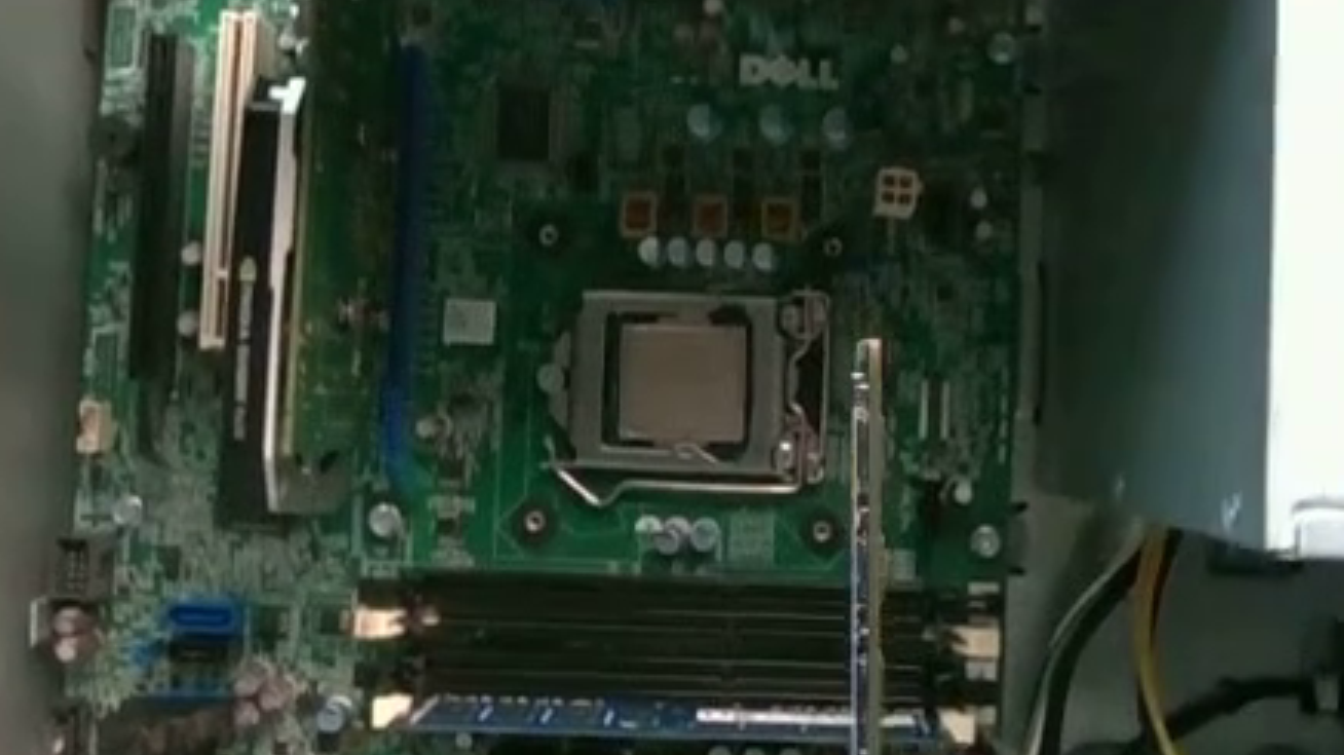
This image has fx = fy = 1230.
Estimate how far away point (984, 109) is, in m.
0.329
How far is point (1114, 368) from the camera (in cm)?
26.6
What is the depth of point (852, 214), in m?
0.326
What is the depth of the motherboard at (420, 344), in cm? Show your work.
Real size ≈ 24.5 cm
Opposite edges: (87, 313), (1017, 401)
Apparent size = √((1017 − 87)² + (401 − 313)²) = 934 px
Distance = focal length × real size / apparent size = 1230 × 24.5 / 934 = 32.3 cm
